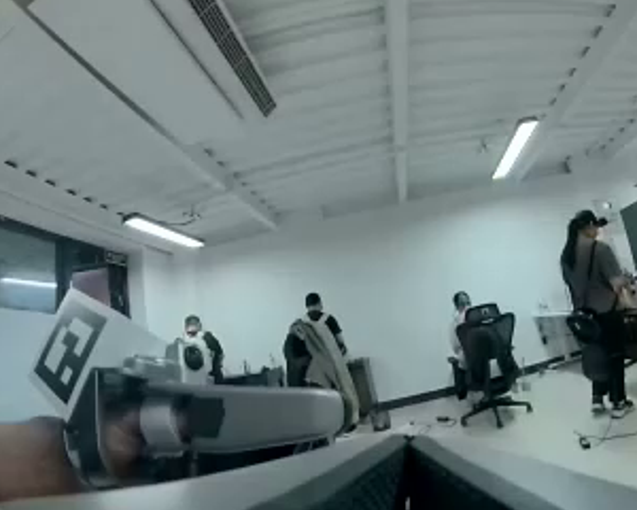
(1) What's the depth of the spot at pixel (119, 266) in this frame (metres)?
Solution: 4.362 m.
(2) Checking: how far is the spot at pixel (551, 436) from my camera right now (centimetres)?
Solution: 162.2 cm.
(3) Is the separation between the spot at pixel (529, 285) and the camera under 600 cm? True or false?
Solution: True.
